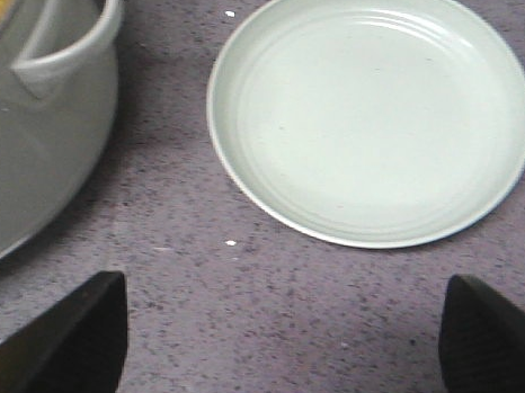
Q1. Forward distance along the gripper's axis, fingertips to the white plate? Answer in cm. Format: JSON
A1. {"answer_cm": 25.1}

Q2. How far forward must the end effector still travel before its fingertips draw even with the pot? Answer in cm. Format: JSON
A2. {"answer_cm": 15.1}

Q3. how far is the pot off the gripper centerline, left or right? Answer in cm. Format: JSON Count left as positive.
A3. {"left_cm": 12.2}

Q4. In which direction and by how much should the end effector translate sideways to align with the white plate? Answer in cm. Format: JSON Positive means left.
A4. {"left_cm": -5.5}

